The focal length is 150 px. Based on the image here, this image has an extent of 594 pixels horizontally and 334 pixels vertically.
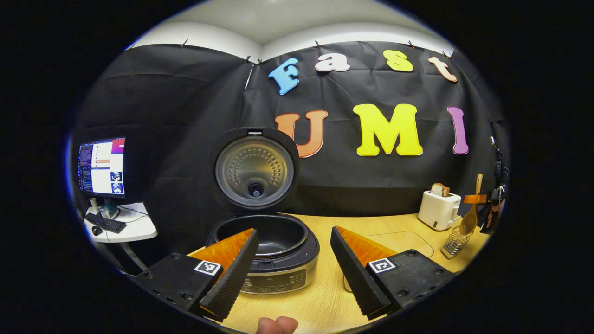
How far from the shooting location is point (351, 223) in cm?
57.1

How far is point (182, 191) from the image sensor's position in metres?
0.657

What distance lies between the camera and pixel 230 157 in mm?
315

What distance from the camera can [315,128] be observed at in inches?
28.60

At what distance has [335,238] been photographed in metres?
0.124

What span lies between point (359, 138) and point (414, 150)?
0.273m

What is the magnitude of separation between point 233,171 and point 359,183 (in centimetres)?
53.3

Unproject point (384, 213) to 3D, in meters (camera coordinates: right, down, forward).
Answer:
(0.437, 0.250, 0.596)

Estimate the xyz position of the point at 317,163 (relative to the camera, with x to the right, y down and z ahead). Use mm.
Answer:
(104, -24, 709)

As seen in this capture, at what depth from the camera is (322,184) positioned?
2.273 feet

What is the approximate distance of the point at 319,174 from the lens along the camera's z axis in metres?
0.702

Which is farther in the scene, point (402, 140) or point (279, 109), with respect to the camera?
point (279, 109)

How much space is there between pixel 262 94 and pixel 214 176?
84.2 cm

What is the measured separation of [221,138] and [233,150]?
4.5 cm

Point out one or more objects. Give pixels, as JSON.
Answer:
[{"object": "toaster", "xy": [439, 209]}, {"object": "holder", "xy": [454, 243]}, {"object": "cooker", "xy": [274, 252]}, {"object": "spoon", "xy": [471, 213]}]

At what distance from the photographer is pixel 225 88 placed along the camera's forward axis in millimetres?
802

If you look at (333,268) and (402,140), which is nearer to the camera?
(333,268)

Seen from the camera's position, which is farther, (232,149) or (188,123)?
(188,123)
